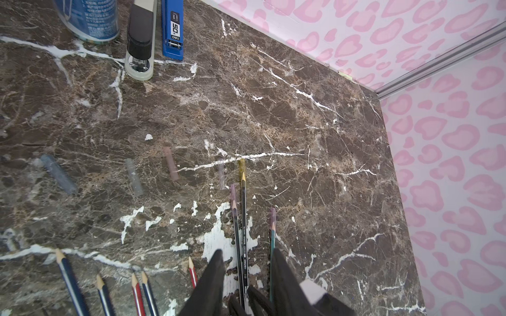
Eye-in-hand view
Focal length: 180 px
Q1. The blue stapler at <172, 29>, left or right of the fingertips, and how much? A rough figure will do. Reply in plain English.
A1. Approximately 114 mm to the left.

Q2. side-to-side offset of the grey-black stapler at <140, 41> from fingertips
A rough figure will do. Reply in plain English.
A2. It comes to 132 mm to the left.

Q3. In the image seen by the wrist camera, must the arm shift upward or downward to aim at the blue lid? Reply in plain English.
A3. It has to go up to point at the blue lid.

Q4. How far are the tips of the gripper jaws from the yellow cover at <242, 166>? A rough figure will do. Reply in plain English.
A4. About 223 mm.

Q5. Determine the left-right offset of the blue lid from the fingertips. A rough figure will do. Reply in plain English.
A5. 193 mm to the left, roughly.

Q6. Given the wrist camera frame, should the end effector be moved up or down to point directly at the grey-black stapler at <140, 41>? Reply in plain English.
A6. In the picture, up.

Q7. To have my jaws aim straight at the blue stapler at <172, 29>, which way in my camera view: up or down? Reply in plain English.
A7. The answer is up.

